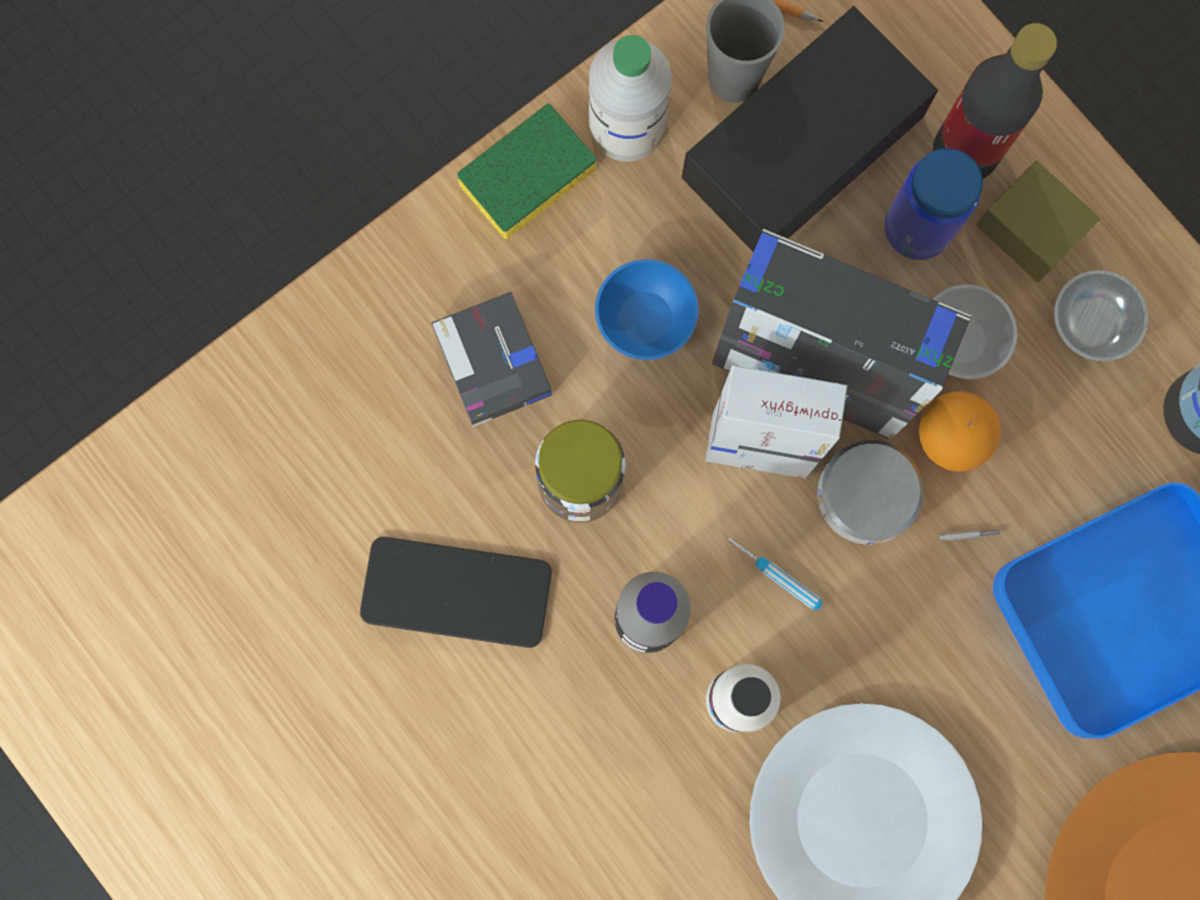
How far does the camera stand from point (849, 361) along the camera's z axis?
1251 millimetres

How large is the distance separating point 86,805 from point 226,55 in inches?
49.72

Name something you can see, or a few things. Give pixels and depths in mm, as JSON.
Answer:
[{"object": "box", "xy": [808, 131], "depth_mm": 1404}, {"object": "bowl", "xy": [646, 309], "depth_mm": 1438}]

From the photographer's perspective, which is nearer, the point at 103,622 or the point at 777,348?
the point at 777,348

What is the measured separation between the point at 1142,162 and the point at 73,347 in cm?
147.6

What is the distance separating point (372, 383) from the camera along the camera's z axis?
1.43 m

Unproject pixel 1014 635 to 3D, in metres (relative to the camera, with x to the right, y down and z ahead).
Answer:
(0.347, 0.156, 1.397)

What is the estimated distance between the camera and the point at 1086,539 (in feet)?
4.62

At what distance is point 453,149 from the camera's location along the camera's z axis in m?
2.29

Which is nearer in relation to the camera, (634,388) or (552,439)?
(552,439)

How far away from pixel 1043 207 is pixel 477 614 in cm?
59.0

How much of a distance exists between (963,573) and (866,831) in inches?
9.06

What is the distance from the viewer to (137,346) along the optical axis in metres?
2.23

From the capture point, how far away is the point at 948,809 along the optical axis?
1.36 m

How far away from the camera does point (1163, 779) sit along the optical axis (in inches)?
53.77

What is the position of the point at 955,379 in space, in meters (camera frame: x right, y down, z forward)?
(0.306, -0.061, 1.435)

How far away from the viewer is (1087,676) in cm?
138.9

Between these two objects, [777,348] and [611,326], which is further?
[611,326]
